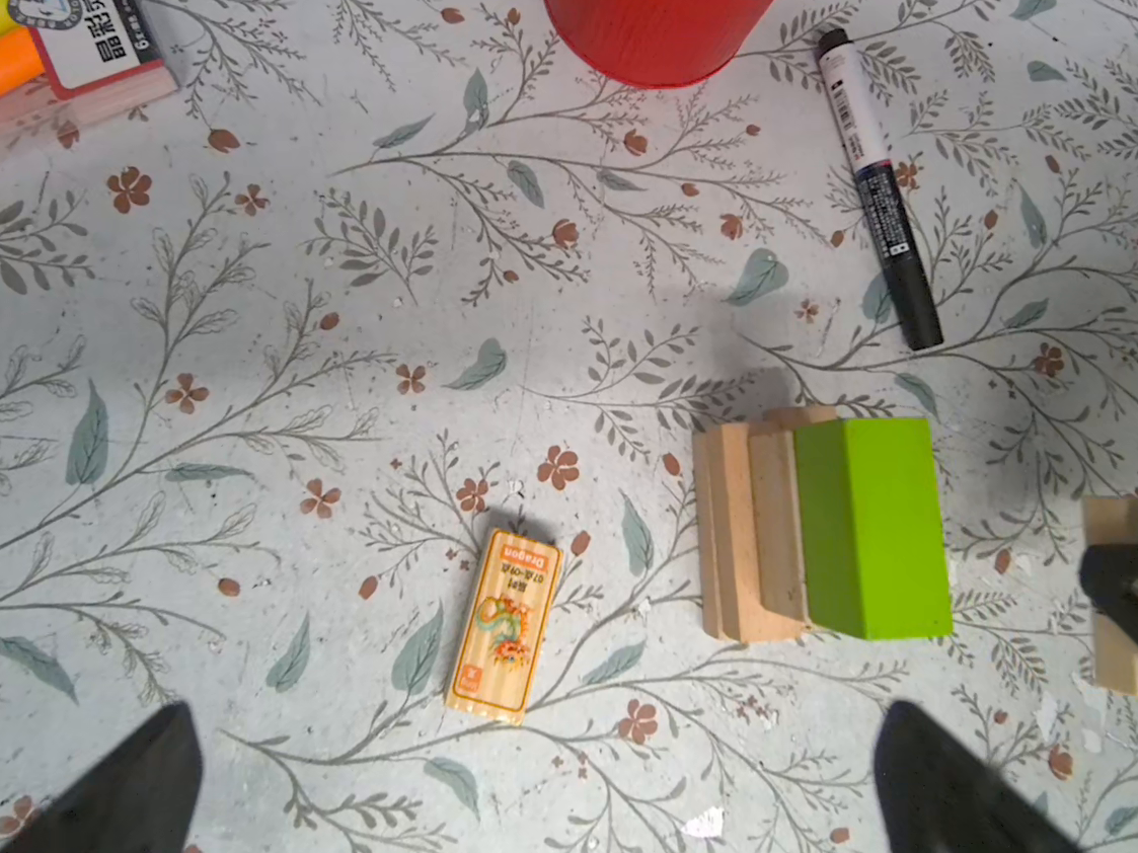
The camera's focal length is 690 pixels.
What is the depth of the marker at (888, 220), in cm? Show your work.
True size ~ 14.6 cm
Opposite edges: (830, 30), (927, 347)
Size in pixels = sqrt((927 - 830)**2 + (347 - 30)**2) = 332 px
Distance from the camera = focal length * true size / size in pixels = 690 * 14.6 / 332 = 30.3 cm
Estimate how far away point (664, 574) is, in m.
0.278
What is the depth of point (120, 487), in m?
0.249
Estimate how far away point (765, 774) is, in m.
0.271
